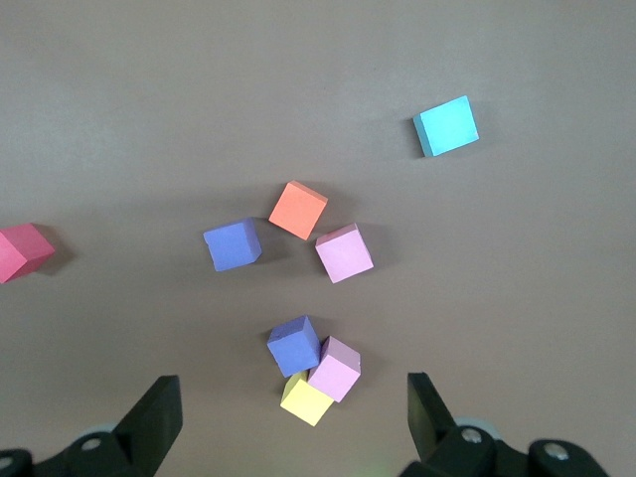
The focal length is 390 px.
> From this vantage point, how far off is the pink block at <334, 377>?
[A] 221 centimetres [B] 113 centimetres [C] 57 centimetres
[C]
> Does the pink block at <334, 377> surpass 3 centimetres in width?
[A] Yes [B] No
[A]
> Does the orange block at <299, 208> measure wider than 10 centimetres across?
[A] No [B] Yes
[A]
